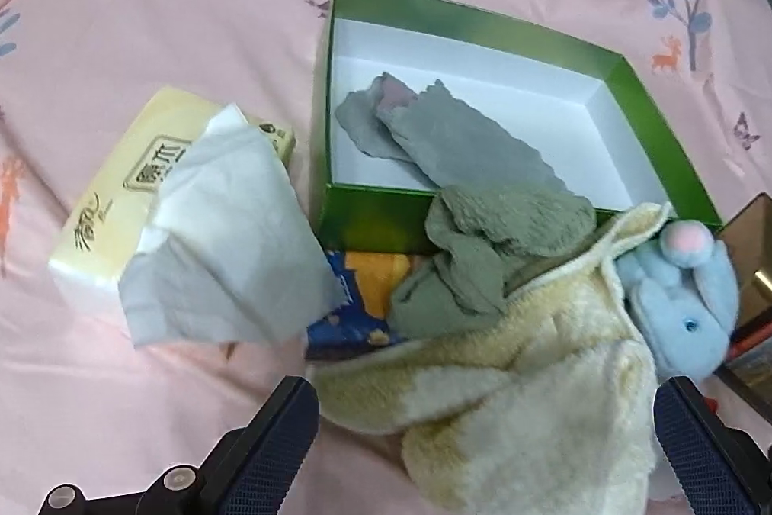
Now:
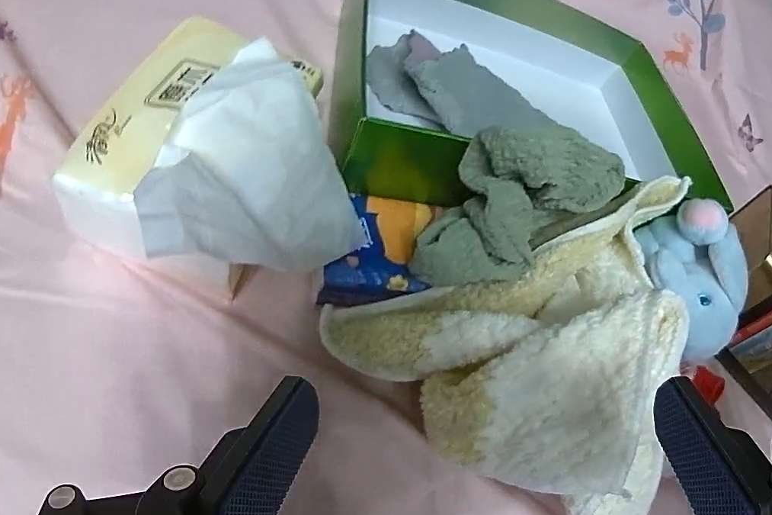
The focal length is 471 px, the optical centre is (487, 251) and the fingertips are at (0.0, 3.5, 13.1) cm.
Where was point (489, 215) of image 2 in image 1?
[455, 272]
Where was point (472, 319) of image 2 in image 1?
[444, 375]
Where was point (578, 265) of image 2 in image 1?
[552, 308]
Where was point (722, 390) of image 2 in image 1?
[717, 406]
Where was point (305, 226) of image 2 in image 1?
[283, 296]
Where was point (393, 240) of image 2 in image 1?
[372, 295]
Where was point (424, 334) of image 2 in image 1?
[400, 391]
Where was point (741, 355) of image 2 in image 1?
[739, 370]
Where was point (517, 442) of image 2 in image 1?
[492, 490]
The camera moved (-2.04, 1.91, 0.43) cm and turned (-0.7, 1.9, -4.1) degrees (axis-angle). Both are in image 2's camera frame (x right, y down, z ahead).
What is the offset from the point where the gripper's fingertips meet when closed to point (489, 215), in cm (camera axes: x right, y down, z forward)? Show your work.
Same point in image 1: (455, 272)
Lens distortion: small
Without the rotation = (455, 272) rotated by (0.7, -1.9, 4.1) degrees = (438, 263)
Disparity in x = 438 − 489 = -51 px
Pixels from centre = 438 − 487 = -49 px
Depth = (focal length × move right − pixels from centre × move ahead) / disparity = (471 × (-2.04) − (-49) × 0.43) / (-51) = (-960.84 − (-21.07)) / (-51) = -939.77 / (-51) = 18.4 cm
Right of the camera = (x − centre x) × depth / focal length = (489 − 487) × 18.4 / 471 = 0.1 cm
Down from the camera = (y − centre y) × depth / focal length = (215 − 251) × 18.4 / 471 = -1.4 cm
From the fingertips = (right, down, depth) − fingertips = (0.1, -1.4, 18.4) − (0.0, 3.5, 13.1) = (0.1, -4.9, 5.3) cm
Between the fingers? no
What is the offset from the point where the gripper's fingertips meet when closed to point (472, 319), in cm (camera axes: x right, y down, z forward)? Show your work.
Same point in image 1: (444, 375)
Lens distortion: small
Without the rotation = (444, 375) rotated by (0.7, -1.9, 4.1) degrees = (420, 365)
Disparity in x = 420 − 472 = -52 px
Pixels from centre = 420 − 487 = -67 px
Depth = (focal length × move right − pixels from centre × move ahead) / disparity = (471 × (-2.04) − (-67) × 0.43) / (-52) = (-960.84 − (-28.81)) / (-52) = -932.03 / (-52) = 17.9 cm
Right of the camera = (x − centre x) × depth / focal length = (472 − 487) × 17.9 / 471 = -0.6 cm
Down from the camera = (y − centre y) × depth / focal length = (319 − 251) × 17.9 / 471 = 2.6 cm
From the fingertips = (right, down, depth) − fingertips = (-0.6, 2.6, 17.9) − (0.0, 3.5, 13.1) = (-0.6, -0.9, 4.8) cm
Between the fingers? no
